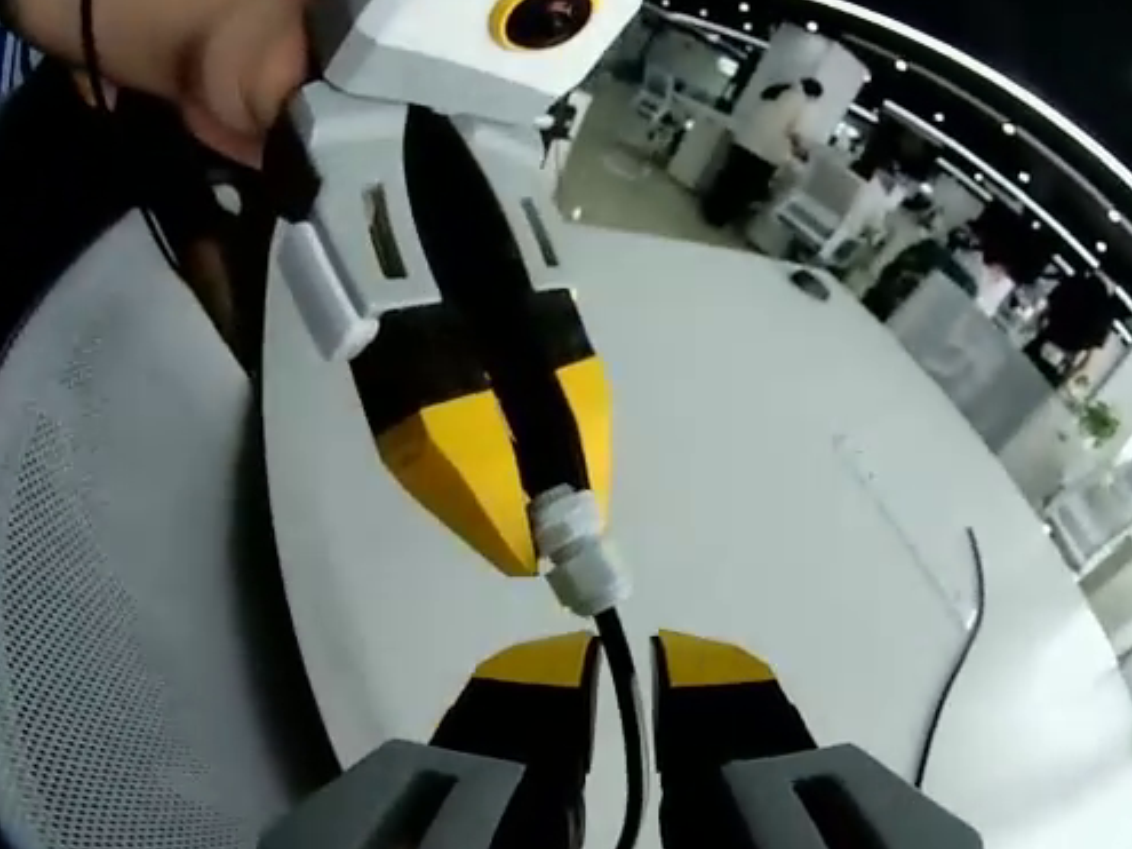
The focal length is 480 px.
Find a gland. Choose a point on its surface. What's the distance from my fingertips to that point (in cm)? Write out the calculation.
Where the fingertips would meet: pixel (621, 621), depth ≈ 12.5 cm
Gland: pixel (575, 543), depth ≈ 11.1 cm
Ahead = object depth - fingertip depth = 11.1 - 12.5 = -1.4 cm
Right of the fingertips ≈ -1.2 cm
Down from the fingertips ≈ -2.8 cm
Total distance = sqrt(ahead^2 + right^2 + down^2) = sqrt((-1.4)^2 + (-1.2)^2 + (-2.8)^2) = 3.4 cm
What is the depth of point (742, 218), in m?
3.411
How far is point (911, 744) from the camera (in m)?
0.276
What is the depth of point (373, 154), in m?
0.096
